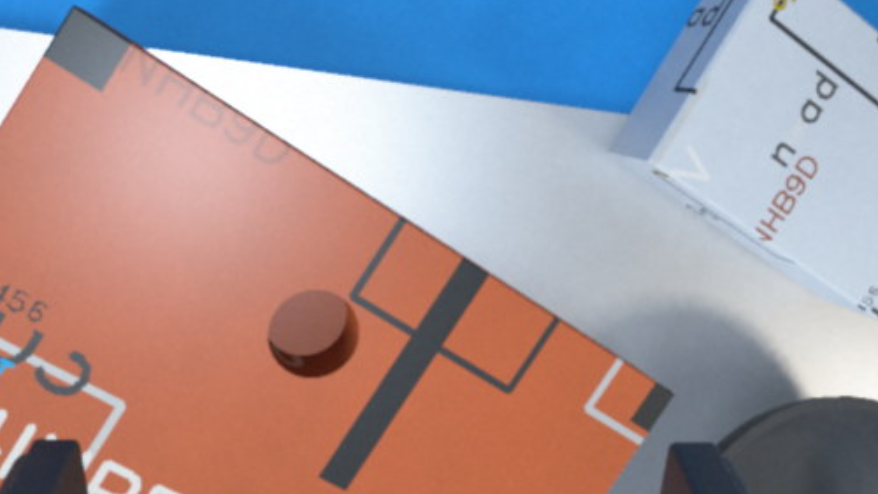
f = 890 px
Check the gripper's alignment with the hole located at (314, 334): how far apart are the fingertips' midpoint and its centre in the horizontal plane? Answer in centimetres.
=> 1.5
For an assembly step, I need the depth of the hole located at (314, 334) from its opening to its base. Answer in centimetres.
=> 1.5
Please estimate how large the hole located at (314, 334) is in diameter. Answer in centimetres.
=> 2.0
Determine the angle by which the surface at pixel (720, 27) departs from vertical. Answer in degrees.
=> 1
